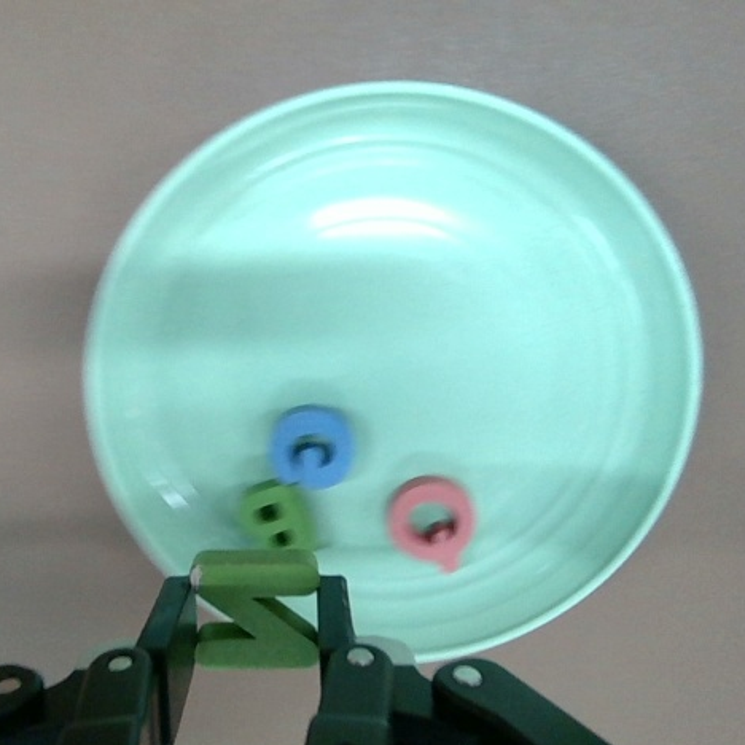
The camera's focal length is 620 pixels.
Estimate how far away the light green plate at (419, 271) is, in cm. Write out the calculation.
Physical size ≈ 20.0 cm
Opposite edges: (110, 259), (685, 458)
Size in pixels = √((685 − 110)² + (458 − 259)²) = 608 px
Depth = focal length × physical size ÷ size in pixels = 620 × 20.0 ÷ 608 = 20.4 cm
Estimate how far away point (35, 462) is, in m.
0.246
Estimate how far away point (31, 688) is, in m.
0.107
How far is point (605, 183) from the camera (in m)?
0.191
